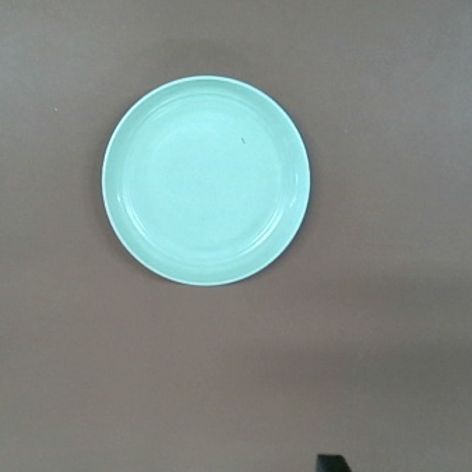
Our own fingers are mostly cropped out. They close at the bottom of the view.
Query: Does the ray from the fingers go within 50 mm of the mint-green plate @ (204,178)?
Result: No
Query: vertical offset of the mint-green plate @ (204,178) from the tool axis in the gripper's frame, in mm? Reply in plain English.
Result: It's 107 mm up in the gripper's frame.
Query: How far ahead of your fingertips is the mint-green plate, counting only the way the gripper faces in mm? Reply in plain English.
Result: About 387 mm, forward only.
